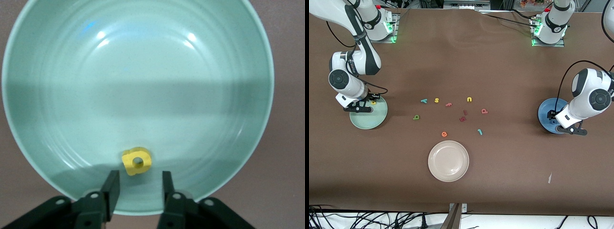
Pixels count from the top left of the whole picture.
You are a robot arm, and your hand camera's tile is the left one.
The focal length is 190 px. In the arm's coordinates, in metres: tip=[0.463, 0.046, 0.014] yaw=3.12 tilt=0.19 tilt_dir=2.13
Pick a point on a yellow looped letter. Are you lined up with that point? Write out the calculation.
Yellow looped letter: pixel (137, 162)
Spot straight below the gripper: (140, 173)
Error right in the picture ≈ -0.003 m
Error up in the picture ≈ 0.013 m
Picture right, in the arm's axes = (cos(yaw), sin(yaw)) = (cos(3.12), sin(3.12)) = (-1.000, 0.022)
Picture up, in the arm's axes = (-sin(yaw), cos(yaw)) = (-0.022, -1.000)
Move = error right × picture right + error up × picture up = -0.003 × (-1.000, 0.022) + 0.013 × (-0.022, -1.000) = (0.003, -0.013) m
New position = tip + move = (0.463, 0.046) + (0.003, -0.013) = (0.466, 0.033) m
Length of the move = √(0.003² + (-0.013)²) = 0.013 m
Lined up (within 0.02 m)? 0.013 < 0.02, so yes
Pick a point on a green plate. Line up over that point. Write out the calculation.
Green plate: pixel (57, 95)
Spot straight below the gripper: (140, 173)
Error right in the picture ≈ -0.063 m
Error up in the picture ≈ 0.079 m
Picture right, in the arm's axes = (cos(yaw), sin(yaw)) = (cos(3.12), sin(3.12)) = (-1.000, 0.022)
Picture up, in the arm's axes = (-sin(yaw), cos(yaw)) = (-0.022, -1.000)
Move = error right × picture right + error up × picture up = -0.063 × (-1.000, 0.022) + 0.079 × (-0.022, -1.000) = (0.061, -0.080) m
New position = tip + move = (0.463, 0.046) + (0.061, -0.080) = (0.524, -0.034) m
Length of the move = √(0.061² + (-0.080)²) = 0.101 m
Lined up before moving (within 0.02 m)? 0.101 ≥ 0.02, so no
